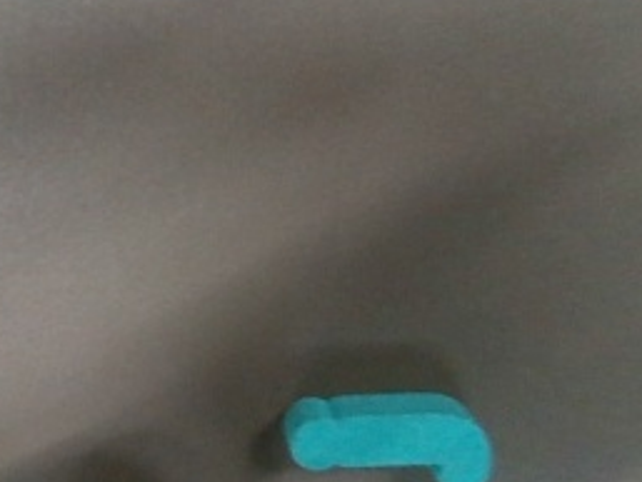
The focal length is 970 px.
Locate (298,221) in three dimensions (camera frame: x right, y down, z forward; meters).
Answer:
(-0.004, -0.003, 0.150)

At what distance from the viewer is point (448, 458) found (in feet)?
0.52

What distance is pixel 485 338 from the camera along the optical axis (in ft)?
0.53

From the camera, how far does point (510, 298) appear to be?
0.526 feet

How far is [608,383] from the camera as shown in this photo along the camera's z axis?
168 mm

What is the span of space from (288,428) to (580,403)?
49 millimetres

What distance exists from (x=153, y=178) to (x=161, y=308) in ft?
0.07

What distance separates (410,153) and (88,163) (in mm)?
49

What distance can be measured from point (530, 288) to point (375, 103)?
0.04 metres

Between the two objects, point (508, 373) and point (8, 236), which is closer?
point (8, 236)

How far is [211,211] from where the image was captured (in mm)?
147

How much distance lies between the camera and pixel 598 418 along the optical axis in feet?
0.56

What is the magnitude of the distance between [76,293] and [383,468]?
0.06 meters

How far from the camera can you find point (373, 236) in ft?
0.50

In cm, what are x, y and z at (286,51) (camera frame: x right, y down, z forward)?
(-0.5, -2.8, 14.3)

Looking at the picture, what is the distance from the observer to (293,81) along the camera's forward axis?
14.4 centimetres

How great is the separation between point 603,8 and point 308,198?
0.169 ft

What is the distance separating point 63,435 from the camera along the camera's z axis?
0.15m

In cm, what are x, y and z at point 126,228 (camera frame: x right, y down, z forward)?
(-3.0, -0.2, 14.6)
